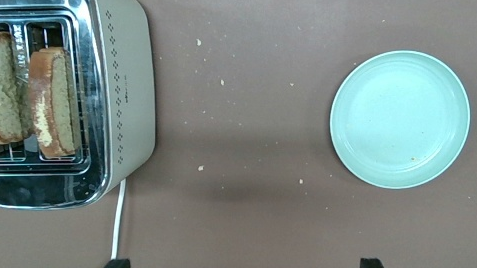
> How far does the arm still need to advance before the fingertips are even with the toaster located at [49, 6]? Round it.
22 cm
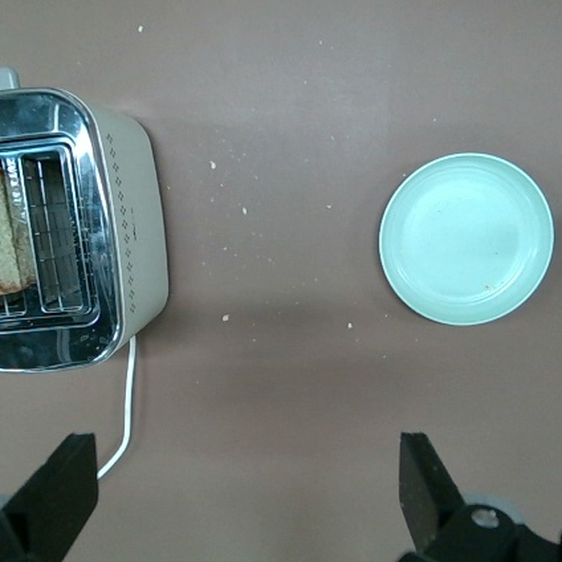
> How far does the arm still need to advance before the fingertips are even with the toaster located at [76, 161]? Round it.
28 cm
